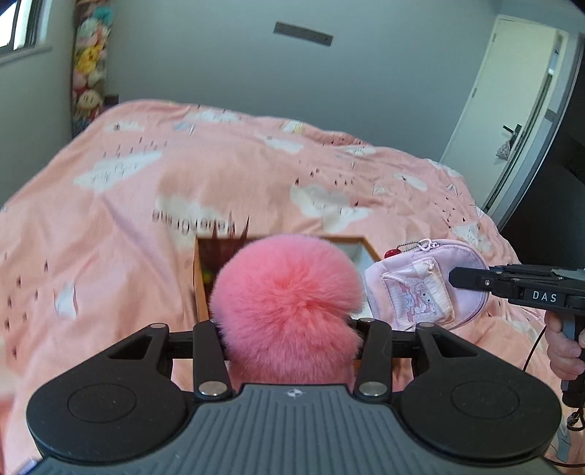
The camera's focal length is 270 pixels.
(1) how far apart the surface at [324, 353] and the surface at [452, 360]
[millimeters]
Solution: 44 mm
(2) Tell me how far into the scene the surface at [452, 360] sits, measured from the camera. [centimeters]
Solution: 6.4 cm.
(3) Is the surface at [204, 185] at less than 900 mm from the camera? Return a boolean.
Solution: True
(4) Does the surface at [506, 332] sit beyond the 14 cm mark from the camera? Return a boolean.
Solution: True
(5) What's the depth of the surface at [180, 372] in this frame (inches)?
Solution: 10.8 in.
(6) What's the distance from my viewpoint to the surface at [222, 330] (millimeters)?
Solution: Its depth is about 97 mm.
